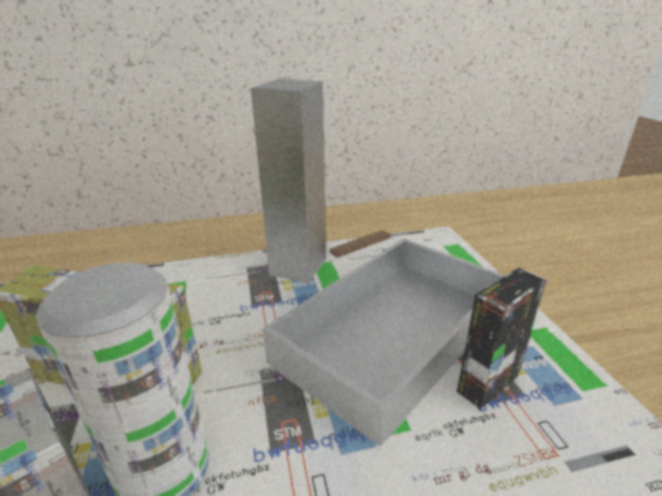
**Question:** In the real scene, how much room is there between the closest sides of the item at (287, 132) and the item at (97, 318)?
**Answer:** 19 centimetres

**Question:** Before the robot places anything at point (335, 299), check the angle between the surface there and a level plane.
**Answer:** 90 deg

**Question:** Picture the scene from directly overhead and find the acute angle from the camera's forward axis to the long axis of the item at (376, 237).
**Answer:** 55 deg

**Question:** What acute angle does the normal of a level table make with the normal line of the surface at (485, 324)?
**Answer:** 90 deg

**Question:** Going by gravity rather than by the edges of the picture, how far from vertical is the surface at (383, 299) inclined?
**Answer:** 90 deg

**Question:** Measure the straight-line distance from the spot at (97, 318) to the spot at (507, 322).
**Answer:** 22 centimetres

